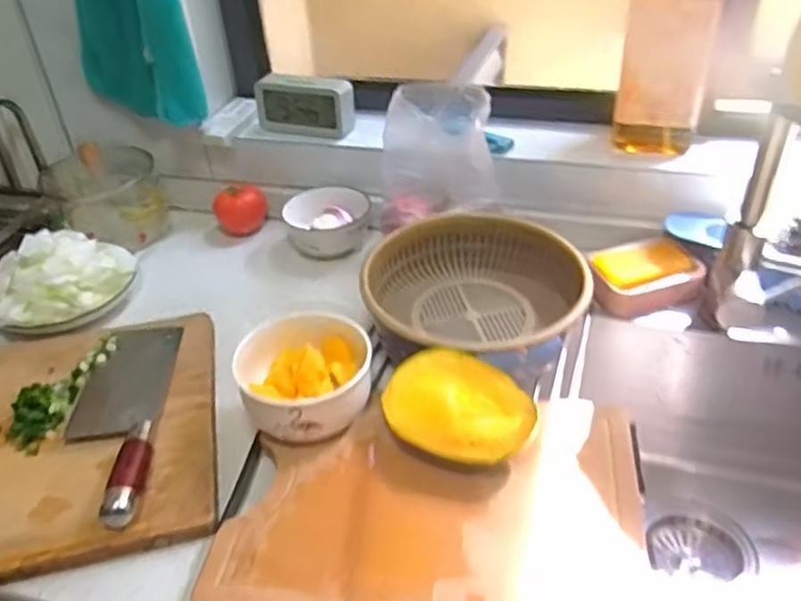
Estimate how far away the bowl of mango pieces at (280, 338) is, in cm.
66.2
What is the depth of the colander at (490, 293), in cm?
74.9
